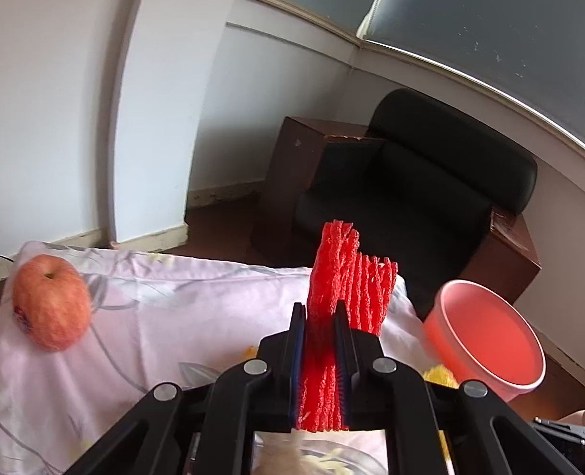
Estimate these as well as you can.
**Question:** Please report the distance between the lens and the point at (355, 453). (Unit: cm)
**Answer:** It's roughly 20.6 centimeters from the lens.

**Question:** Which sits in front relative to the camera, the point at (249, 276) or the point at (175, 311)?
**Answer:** The point at (175, 311) is nearer the lens.

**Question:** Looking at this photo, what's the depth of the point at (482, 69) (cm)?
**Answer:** Its depth is about 101.8 centimeters.

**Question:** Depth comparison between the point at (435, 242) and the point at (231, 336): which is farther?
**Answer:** It's the point at (435, 242).

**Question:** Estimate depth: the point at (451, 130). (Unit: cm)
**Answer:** I'd say 108.5 centimeters.

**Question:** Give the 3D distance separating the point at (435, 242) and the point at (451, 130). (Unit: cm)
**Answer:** Looks like 54.6 centimeters.

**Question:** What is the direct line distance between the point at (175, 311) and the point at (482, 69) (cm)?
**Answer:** Roughly 153.2 centimeters.

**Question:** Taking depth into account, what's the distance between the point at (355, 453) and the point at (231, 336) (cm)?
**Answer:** Roughly 16.4 centimeters in a straight line.

